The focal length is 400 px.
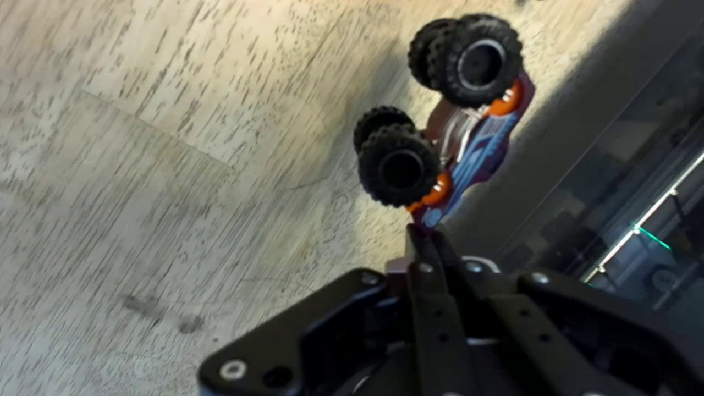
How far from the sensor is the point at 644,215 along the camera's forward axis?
0.190 metres

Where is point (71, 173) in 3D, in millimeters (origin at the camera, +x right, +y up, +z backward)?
(-111, 11, -159)

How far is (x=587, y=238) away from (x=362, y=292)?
0.149m

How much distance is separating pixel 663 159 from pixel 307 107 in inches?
6.90

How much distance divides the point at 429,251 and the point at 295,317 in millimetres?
57

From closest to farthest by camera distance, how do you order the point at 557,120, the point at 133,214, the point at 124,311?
the point at 133,214 < the point at 124,311 < the point at 557,120

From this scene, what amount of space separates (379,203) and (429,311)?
5.42 inches

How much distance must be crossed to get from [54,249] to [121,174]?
43mm

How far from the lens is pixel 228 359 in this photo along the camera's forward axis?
0.289ft

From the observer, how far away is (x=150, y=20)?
0.485ft

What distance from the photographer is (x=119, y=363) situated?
0.685 ft

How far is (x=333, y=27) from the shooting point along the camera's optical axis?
6.97 inches

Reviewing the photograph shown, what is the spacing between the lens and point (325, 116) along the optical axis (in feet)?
0.635

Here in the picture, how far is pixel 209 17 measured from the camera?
6.12 inches

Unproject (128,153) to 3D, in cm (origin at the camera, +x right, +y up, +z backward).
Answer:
(-9.2, 2.0, -16.4)

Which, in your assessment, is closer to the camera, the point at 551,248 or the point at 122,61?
the point at 122,61

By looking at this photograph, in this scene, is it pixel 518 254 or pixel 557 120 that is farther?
pixel 557 120

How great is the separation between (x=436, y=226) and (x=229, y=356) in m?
0.094

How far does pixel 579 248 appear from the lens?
0.205 metres

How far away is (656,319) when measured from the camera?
0.101 meters

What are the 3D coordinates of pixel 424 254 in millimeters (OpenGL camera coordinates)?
(24, -18, -137)

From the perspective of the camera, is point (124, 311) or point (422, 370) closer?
point (422, 370)

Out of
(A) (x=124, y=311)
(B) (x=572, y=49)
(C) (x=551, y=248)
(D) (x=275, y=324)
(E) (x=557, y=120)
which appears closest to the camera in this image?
(D) (x=275, y=324)
